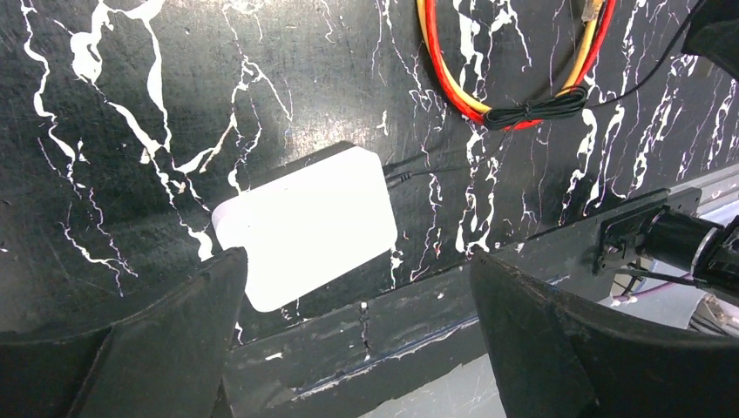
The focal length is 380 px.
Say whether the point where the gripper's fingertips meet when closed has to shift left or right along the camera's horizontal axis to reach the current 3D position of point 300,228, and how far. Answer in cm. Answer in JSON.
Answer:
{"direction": "left", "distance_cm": 3.4}

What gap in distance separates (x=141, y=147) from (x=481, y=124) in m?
0.219

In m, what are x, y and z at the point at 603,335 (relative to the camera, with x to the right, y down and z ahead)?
(0.044, 0.023, 0.069)

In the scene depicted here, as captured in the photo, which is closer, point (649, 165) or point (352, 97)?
point (352, 97)

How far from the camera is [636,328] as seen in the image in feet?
0.237

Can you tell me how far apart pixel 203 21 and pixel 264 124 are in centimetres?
5.8

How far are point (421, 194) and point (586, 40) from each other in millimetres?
185

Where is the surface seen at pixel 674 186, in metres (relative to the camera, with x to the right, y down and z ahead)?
(0.389, -0.032, 0.465)

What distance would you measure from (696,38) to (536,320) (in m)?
0.239

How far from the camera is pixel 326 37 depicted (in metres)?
0.212

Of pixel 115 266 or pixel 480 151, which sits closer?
pixel 115 266

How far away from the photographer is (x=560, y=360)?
8.2 cm

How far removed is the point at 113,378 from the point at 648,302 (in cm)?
67.4

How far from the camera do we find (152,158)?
0.192 meters

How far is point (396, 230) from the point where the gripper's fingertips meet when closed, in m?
0.137

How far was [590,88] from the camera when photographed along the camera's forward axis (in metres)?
0.330

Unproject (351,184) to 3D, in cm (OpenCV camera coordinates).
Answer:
(-0.7, -1.7, 22.5)

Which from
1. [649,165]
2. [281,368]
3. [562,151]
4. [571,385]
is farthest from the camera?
[649,165]

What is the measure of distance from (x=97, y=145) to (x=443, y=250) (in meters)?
0.244

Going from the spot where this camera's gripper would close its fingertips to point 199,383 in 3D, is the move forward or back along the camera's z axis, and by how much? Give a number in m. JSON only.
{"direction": "back", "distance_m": 0.043}

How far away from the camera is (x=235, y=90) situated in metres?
0.200

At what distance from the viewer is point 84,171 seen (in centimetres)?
18.1

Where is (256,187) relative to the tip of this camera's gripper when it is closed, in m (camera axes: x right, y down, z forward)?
(-0.060, -0.032, 0.073)

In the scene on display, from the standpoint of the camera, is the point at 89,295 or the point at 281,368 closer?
the point at 89,295

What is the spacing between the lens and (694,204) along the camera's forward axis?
49.6 cm

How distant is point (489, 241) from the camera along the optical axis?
0.337 m

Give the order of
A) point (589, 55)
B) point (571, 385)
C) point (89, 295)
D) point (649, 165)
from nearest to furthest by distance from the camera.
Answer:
1. point (571, 385)
2. point (89, 295)
3. point (589, 55)
4. point (649, 165)
